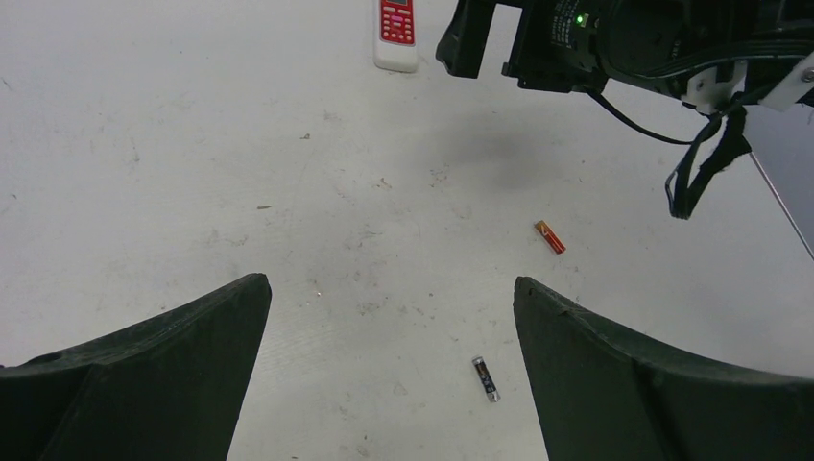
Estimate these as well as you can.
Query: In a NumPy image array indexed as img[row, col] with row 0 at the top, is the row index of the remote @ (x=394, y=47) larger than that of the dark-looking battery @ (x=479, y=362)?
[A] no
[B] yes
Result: A
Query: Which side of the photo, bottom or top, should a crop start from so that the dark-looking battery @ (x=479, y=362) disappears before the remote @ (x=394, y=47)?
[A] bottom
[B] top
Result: A
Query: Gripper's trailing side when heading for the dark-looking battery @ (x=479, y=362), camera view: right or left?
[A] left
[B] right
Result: A
